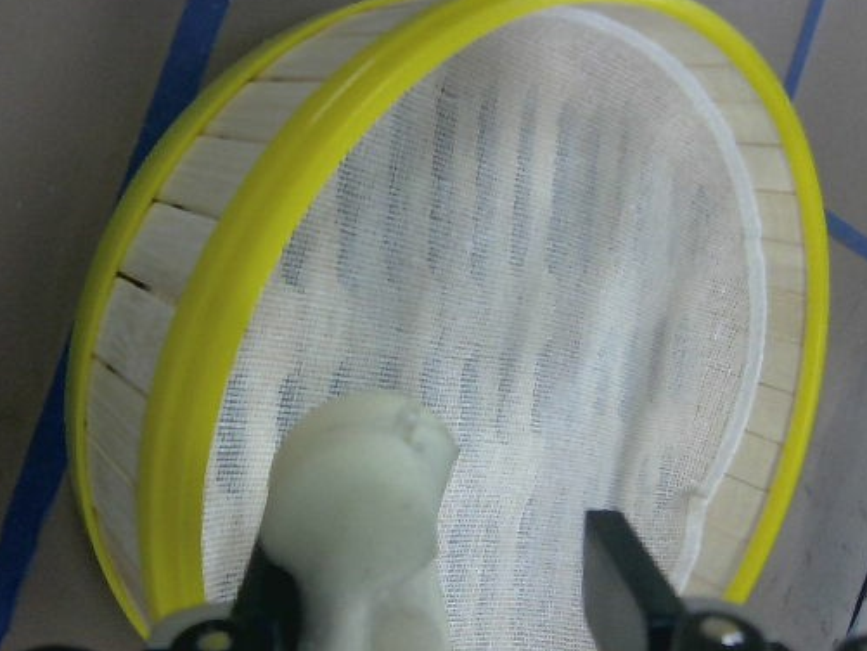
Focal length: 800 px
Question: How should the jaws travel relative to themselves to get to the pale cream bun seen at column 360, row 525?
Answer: 1.6 centimetres left, 1.5 centimetres up and 2.1 centimetres back.

